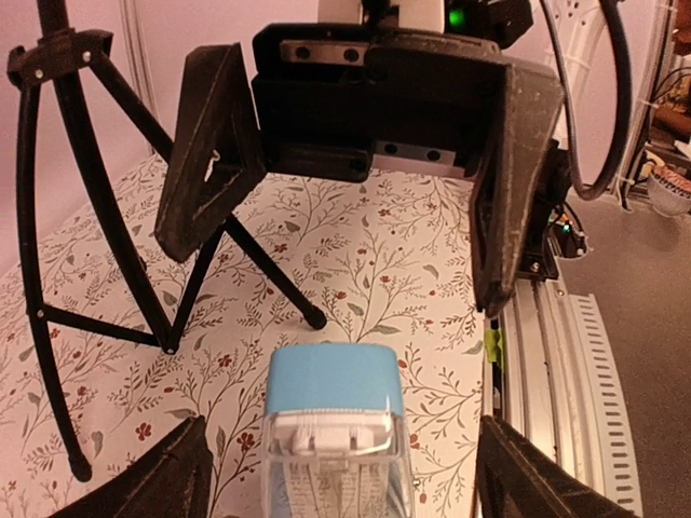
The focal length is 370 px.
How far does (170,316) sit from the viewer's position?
0.377m

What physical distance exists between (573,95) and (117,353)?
0.591 metres

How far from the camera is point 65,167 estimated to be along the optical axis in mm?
549

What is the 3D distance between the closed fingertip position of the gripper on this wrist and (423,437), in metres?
0.211

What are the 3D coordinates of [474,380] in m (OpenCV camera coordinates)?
(0.121, 0.116, 0.311)

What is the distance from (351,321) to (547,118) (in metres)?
0.302

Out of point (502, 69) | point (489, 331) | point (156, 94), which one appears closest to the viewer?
point (502, 69)

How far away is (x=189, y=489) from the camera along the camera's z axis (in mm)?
79

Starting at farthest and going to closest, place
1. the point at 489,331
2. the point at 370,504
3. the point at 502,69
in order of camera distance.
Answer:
the point at 489,331, the point at 502,69, the point at 370,504

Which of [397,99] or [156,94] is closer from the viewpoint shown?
[397,99]

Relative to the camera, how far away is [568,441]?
24.9 cm

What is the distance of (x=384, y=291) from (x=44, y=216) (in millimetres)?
611

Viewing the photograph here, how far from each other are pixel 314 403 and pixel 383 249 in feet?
1.247

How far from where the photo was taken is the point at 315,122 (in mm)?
154

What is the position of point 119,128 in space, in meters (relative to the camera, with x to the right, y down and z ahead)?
(-0.486, -0.273, 0.670)

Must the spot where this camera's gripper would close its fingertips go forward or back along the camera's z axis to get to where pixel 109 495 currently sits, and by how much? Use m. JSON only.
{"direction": "back", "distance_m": 0.042}

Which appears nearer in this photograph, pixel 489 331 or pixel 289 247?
pixel 489 331

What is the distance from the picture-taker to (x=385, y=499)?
85mm

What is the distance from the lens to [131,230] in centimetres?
51.7

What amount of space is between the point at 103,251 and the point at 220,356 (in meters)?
0.294

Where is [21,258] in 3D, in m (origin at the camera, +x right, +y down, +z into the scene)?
(-0.203, 0.003, 0.171)

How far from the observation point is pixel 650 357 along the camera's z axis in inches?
11.90

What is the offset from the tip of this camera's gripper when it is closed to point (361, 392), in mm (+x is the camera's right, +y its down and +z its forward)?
(5, -15, 1)

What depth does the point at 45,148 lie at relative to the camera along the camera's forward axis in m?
0.494

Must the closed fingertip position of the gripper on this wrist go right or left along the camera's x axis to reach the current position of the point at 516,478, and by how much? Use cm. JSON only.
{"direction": "right", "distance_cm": 4.0}

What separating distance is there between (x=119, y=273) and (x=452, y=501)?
46.4cm
